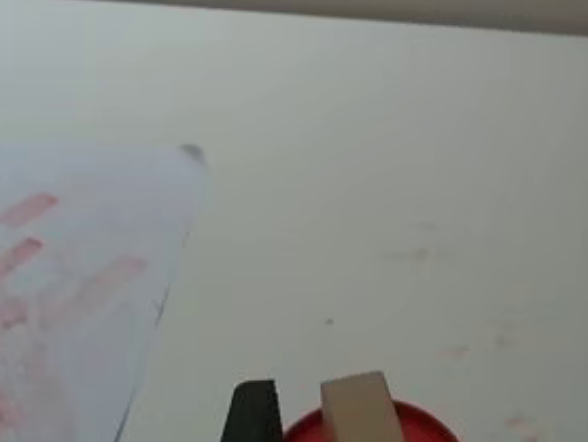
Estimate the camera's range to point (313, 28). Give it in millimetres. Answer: Roughly 460 millimetres.
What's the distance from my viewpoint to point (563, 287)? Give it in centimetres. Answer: Around 31.9 centimetres.
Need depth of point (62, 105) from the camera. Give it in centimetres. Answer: It's roughly 42.4 centimetres from the lens.
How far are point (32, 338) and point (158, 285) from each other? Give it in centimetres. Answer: Estimated: 4.7 centimetres.
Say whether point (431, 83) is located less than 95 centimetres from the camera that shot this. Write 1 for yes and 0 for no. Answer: 1
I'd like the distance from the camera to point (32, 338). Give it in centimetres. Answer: About 31.9 centimetres from the camera.
